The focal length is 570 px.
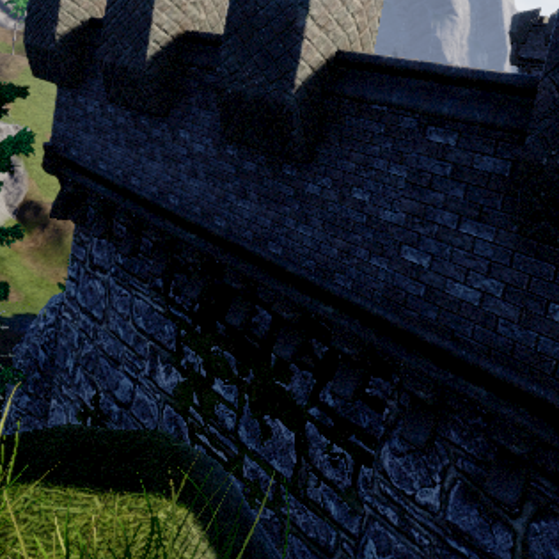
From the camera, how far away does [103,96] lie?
9.64 meters

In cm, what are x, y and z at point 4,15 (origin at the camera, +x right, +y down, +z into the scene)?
(-3756, -3658, 7724)

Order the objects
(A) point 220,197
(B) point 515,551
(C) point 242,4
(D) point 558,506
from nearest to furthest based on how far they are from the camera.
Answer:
(D) point 558,506 → (B) point 515,551 → (C) point 242,4 → (A) point 220,197

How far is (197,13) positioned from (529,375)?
6.51 m

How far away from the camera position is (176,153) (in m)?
8.25

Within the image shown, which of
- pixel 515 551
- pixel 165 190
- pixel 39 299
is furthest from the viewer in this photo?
pixel 39 299

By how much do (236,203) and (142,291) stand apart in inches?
136

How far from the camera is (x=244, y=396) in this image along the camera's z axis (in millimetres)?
8465

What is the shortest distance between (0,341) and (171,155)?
30.5 m

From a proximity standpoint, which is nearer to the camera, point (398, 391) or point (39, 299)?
point (398, 391)

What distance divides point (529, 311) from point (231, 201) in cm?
407

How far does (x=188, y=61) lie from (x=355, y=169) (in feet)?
10.9

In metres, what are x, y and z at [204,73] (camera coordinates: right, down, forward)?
(-1.02, -2.86, 7.61)

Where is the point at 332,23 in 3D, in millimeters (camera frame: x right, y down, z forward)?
(569, -2775, 5737)

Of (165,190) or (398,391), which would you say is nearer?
(398,391)

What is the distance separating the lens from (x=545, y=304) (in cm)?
463

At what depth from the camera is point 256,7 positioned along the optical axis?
5986 millimetres

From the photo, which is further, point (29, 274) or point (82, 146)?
point (29, 274)

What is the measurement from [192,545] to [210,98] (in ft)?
18.9

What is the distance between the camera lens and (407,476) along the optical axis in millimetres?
6559

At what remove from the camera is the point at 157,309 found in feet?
32.5

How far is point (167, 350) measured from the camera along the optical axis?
32.0ft

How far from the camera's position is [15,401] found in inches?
554
